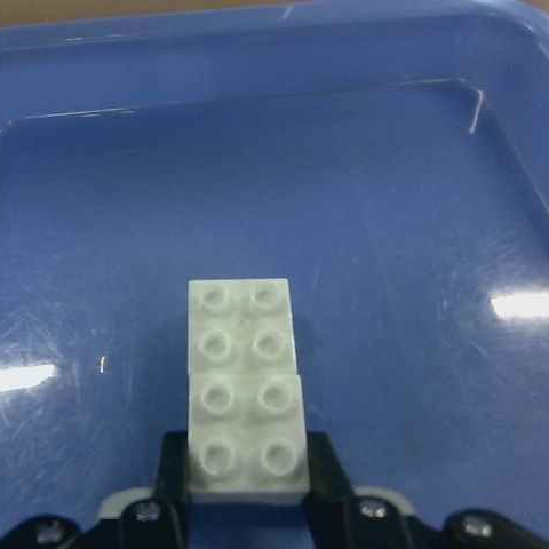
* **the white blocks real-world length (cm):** 6.5
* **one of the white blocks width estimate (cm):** 3.1
